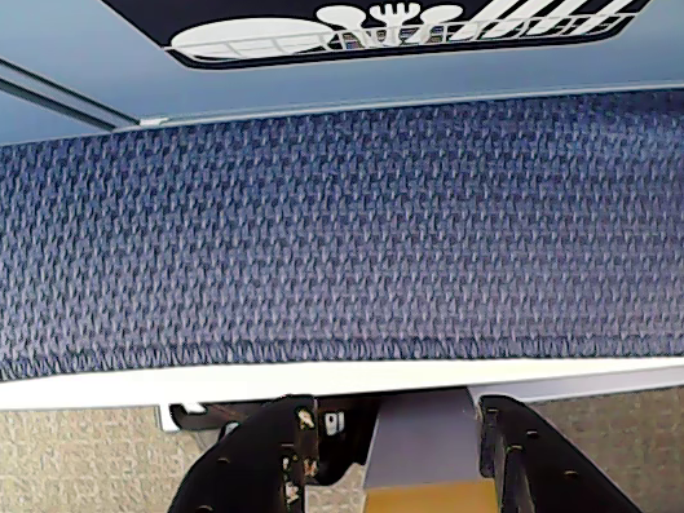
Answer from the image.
* **the point at (115, 177) camera range:** 31.4 centimetres
* **the point at (591, 131) to the point at (389, 260) dist:** 8.7 centimetres
* **the point at (559, 339) observed depth:** 30.8 centimetres
